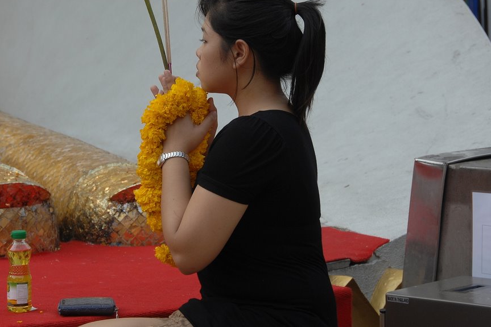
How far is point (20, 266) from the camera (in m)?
3.65
